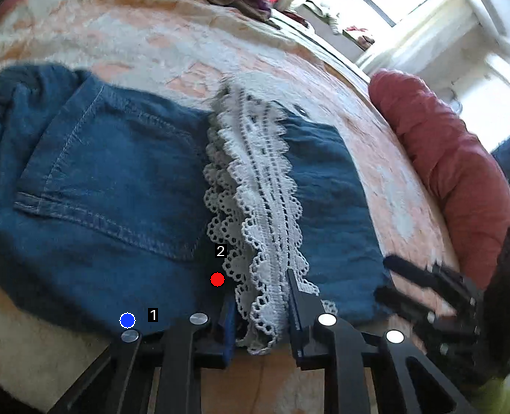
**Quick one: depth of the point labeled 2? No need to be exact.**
5 inches.

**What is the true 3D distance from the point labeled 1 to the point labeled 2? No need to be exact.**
2 inches.

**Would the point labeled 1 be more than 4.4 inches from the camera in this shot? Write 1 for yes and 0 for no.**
0

